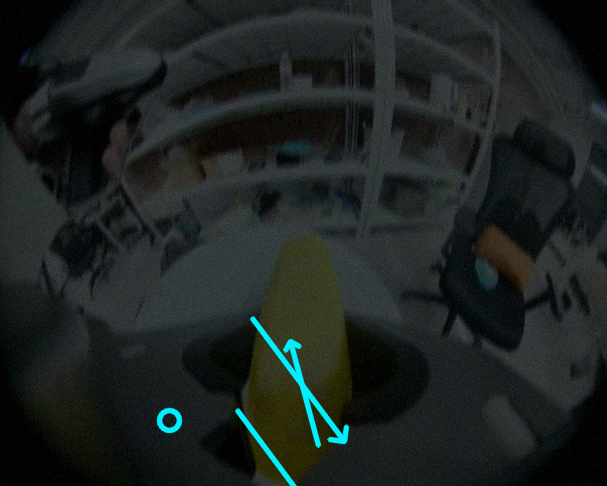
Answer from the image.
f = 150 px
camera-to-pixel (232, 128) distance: 1.031 m
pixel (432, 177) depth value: 0.748 m
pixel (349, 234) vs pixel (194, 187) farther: Pixel (349, 234)
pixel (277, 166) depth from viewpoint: 0.821 m
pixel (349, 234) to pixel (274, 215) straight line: 0.636 m
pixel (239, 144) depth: 1.146 m
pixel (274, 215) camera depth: 1.155 m
